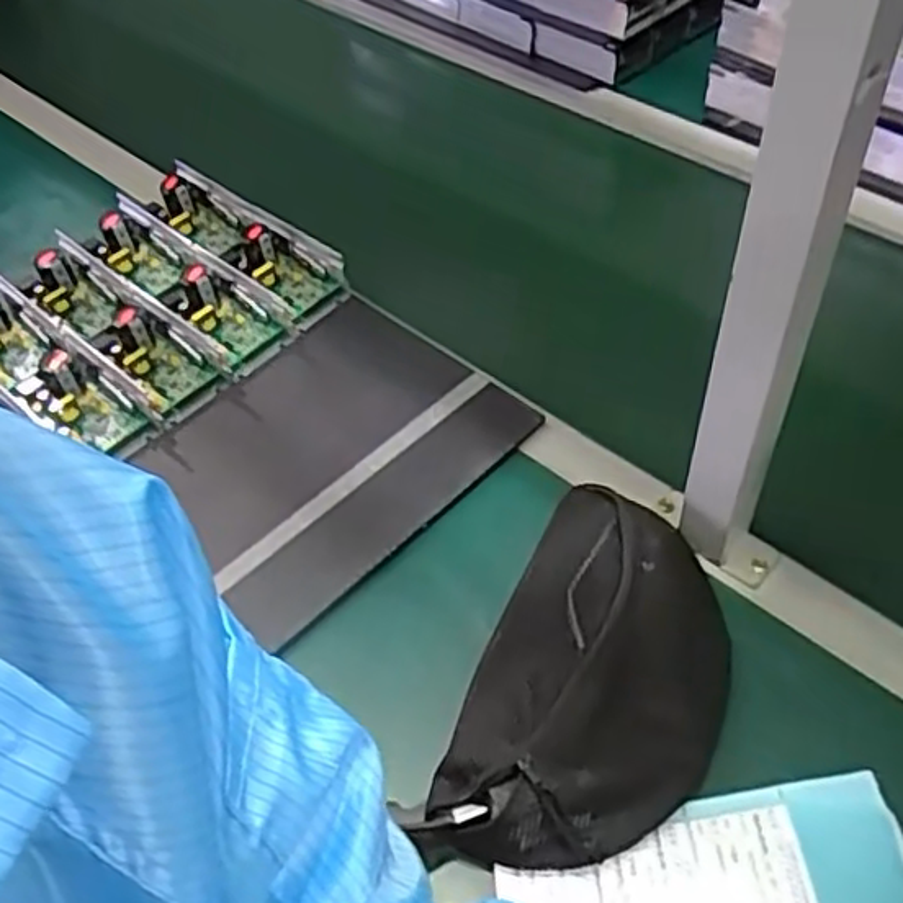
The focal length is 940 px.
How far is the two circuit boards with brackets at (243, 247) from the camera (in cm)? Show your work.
Endpoints: (170, 171), (338, 298)
Actual size ≈ 20.9 cm
Apparent size = √((338 − 170)² + (298 − 171)²) = 211 px
Distance from the camera = focal length × actual size ÷ apparent size = 940 × 20.9 ÷ 211 = 93.1 cm
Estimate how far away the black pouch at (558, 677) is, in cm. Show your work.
Endpoints: (637, 502), (430, 870)
Actual size ≈ 27.2 cm
Apparent size = √((637 − 430)² + (870 − 502)²) = 422 px
Distance from the camera = focal length × actual size ÷ apparent size = 940 × 27.2 ÷ 422 = 60.6 cm
